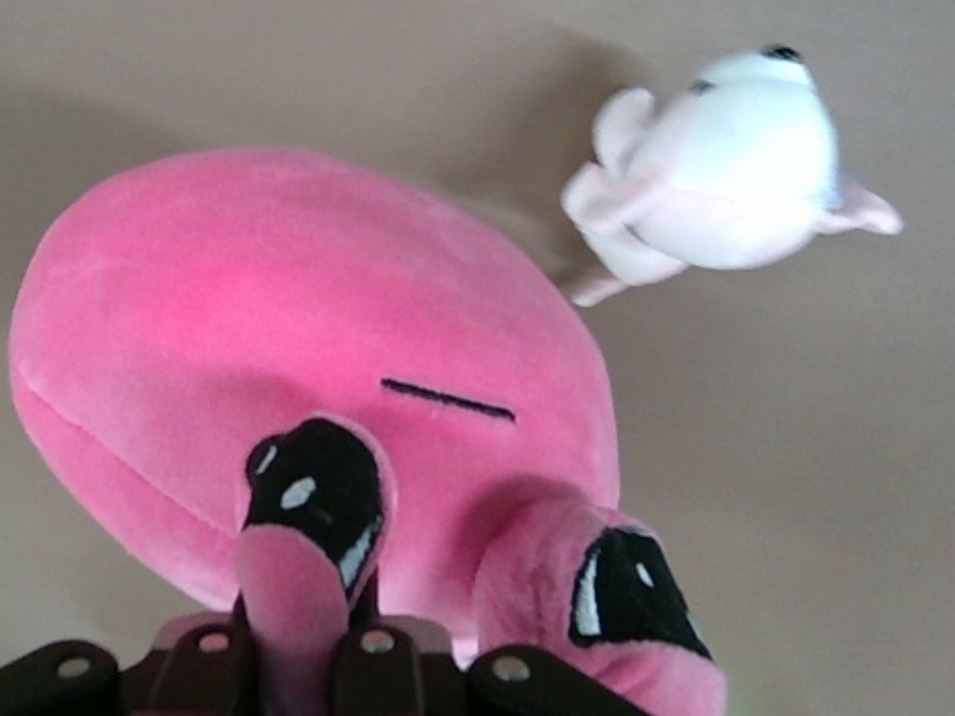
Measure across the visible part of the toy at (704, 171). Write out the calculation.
Actual size ≈ 16.6 cm
Edge pixels: (564, 206), (834, 139)
Apparent size = √((834 − 564)² + (206 − 139)²) = 278 px
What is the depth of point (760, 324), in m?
0.59
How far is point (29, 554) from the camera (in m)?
0.62
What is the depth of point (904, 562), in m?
0.68
